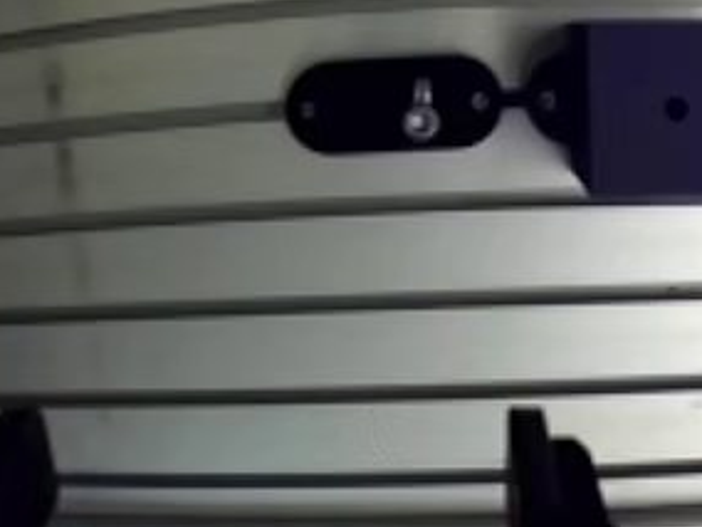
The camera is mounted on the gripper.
The spot at pixel (394,486) lies at roughly 51 cm from the camera.
Measured from the camera, the farther of the spot at pixel (688,48) and the spot at pixel (325,181) is the spot at pixel (325,181).
The spot at pixel (631,137) sits 38 cm from the camera.
As the crow flies, the spot at pixel (216,216) to the spot at pixel (325,181) is 6 cm.
Taking depth into account, the spot at pixel (394,486) and the spot at pixel (631,137) are 24 cm apart.
The spot at pixel (297,315) sits 49 cm from the camera.
